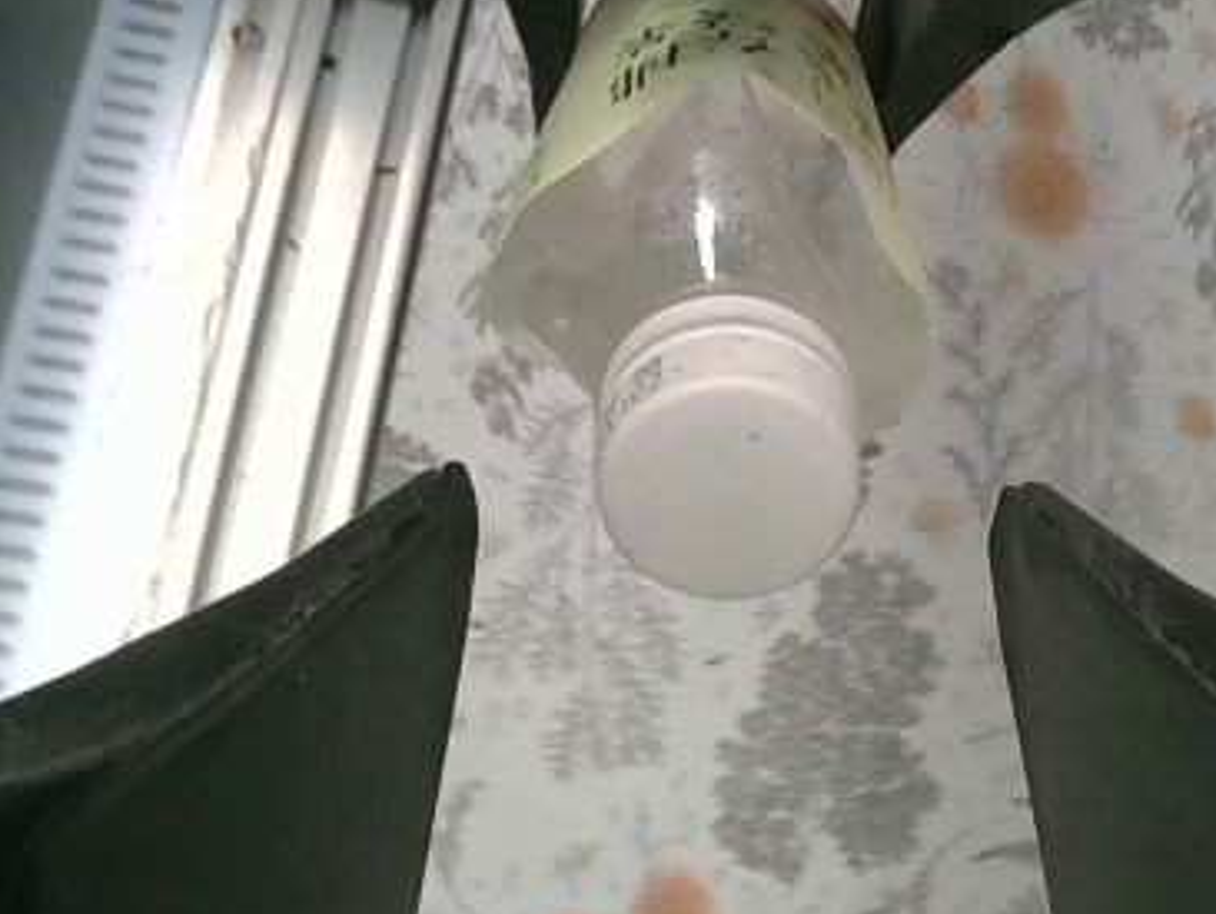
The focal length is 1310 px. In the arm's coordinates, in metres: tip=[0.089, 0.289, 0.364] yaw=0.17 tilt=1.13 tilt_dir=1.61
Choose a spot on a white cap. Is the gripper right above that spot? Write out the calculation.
White cap: pixel (732, 457)
Going straight down, the gripper lands at: (732, 508)
Gap right in the picture ≈ -0.002 m
Gap up in the picture ≈ 0.004 m
Picture right, in the arm's axes = (cos(yaw), sin(yaw)) = (cos(0.17), sin(0.17)) = (0.986, 0.169)
Picture up, in the arm's axes = (-sin(yaw), cos(yaw)) = (-0.169, 0.986)
Move = gap right · picture right + gap up · picture up = -0.002 · (0.986, 0.169) + 0.004 · (-0.169, 0.986) = (-0.003, 0.004) m
New position = tip + move = (0.089, 0.289) + (-0.003, 0.004) = (0.086, 0.293) m
Length of the move = √((-0.003)² + 0.004²) = 0.005 m
Lined up (within 0.02 m)? 0.005 < 0.02, so yes
